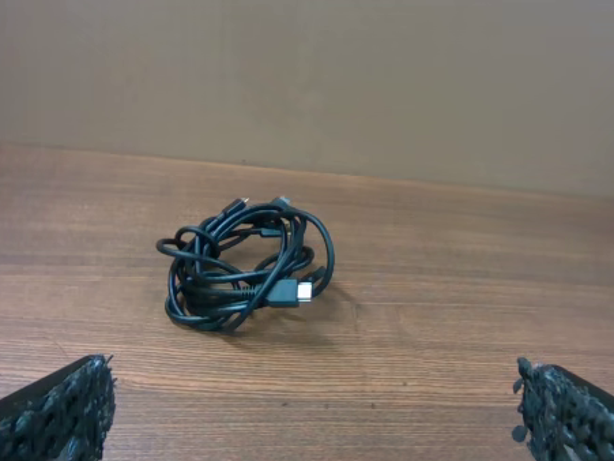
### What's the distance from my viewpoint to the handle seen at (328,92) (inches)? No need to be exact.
I don't see any handle in this image.

### How far away does the plain beige wall seen at (328,74) sit from the point where this was shot (inches)? No need to be exact.
22 in

